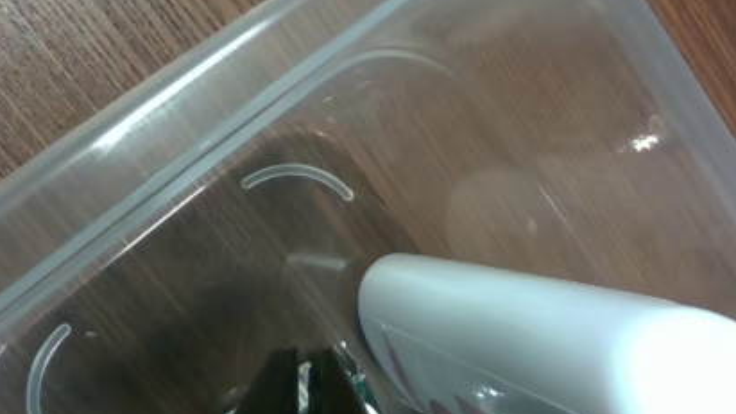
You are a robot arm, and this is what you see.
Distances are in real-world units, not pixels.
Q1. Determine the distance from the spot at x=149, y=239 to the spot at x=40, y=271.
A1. 2.7cm

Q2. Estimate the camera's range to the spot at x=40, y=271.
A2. 13.8cm

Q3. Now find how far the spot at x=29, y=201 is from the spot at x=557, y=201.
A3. 15.7cm

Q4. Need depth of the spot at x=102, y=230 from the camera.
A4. 14.3cm

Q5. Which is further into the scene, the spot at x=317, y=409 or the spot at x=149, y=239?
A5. the spot at x=149, y=239

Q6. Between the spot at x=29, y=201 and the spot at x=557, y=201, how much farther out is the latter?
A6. 6.1cm

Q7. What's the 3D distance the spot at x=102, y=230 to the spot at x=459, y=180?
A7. 10.4cm

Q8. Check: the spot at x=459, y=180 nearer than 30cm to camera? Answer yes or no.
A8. yes

